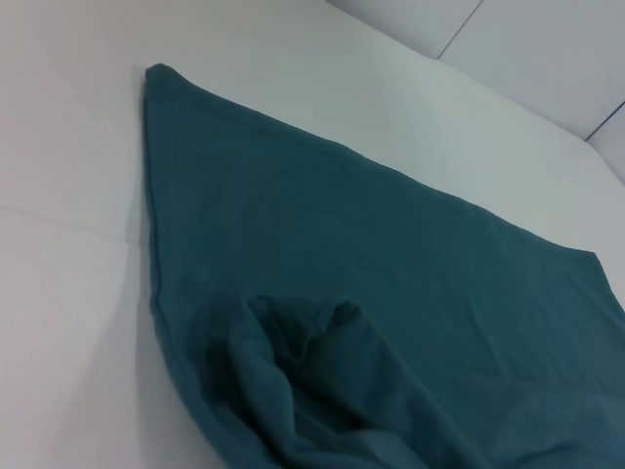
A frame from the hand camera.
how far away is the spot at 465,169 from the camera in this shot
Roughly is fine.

67 cm

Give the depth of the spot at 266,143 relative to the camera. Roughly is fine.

47 cm

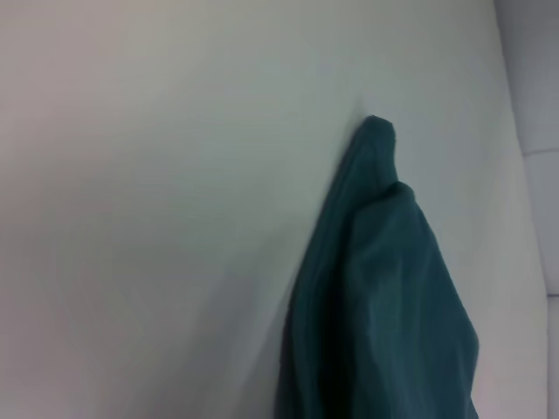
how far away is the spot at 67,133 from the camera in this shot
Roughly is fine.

13 cm

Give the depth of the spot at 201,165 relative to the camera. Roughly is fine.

17 cm

